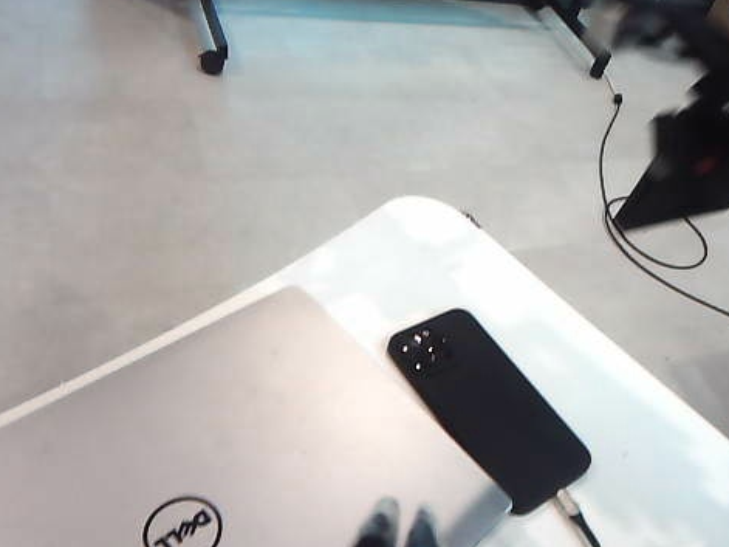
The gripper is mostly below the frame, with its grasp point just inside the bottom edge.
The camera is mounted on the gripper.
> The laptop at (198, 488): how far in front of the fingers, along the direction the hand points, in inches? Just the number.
8.8
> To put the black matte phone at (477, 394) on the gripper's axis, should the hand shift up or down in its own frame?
down
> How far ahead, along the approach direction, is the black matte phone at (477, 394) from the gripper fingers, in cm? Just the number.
33.3
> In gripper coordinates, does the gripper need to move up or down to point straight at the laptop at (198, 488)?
down
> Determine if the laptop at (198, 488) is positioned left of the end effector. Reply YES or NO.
YES
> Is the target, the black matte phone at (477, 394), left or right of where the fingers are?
right
